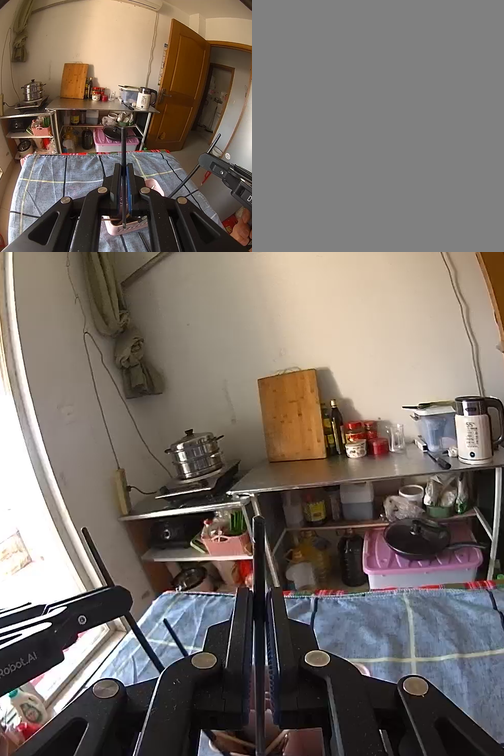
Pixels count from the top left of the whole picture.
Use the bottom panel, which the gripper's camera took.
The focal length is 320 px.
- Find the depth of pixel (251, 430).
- 1668 millimeters.
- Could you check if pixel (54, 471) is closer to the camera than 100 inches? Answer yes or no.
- Yes.
